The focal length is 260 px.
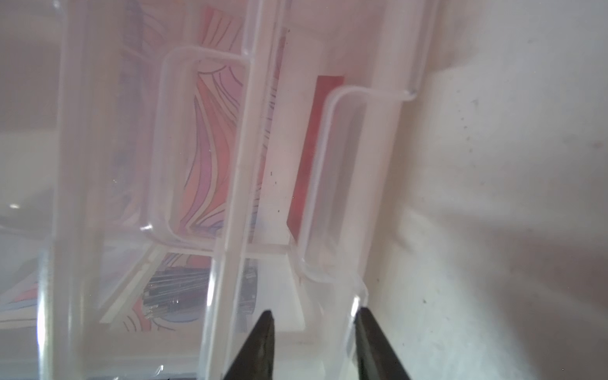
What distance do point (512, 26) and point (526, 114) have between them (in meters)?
0.03

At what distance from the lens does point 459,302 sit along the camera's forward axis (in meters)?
0.10

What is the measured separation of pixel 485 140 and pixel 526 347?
6.3 centimetres

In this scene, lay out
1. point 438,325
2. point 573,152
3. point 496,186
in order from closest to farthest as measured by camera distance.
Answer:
point 573,152 → point 496,186 → point 438,325

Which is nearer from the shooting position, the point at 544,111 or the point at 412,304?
the point at 544,111

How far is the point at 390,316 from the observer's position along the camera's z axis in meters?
0.14

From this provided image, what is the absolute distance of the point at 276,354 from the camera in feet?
0.48

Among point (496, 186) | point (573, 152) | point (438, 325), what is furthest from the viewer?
point (438, 325)

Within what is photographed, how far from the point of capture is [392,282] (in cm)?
14.3

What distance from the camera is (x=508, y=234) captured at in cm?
8.5

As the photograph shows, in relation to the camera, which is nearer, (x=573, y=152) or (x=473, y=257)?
(x=573, y=152)

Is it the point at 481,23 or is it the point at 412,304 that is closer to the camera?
the point at 481,23

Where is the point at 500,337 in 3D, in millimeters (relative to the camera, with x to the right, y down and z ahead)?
(66, 45, 86)

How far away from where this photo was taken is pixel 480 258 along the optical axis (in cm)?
9.5

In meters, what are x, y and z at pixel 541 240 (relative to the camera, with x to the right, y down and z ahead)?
(0.071, 0.014, 0.076)

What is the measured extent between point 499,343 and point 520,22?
0.10 meters

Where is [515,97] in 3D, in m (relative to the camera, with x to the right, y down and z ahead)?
(0.070, -0.028, 0.081)

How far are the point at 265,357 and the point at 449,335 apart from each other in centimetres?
7.4

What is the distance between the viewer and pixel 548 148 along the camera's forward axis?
73 mm

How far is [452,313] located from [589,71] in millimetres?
87

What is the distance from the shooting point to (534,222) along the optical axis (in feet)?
0.25

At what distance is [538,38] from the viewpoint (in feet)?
0.25
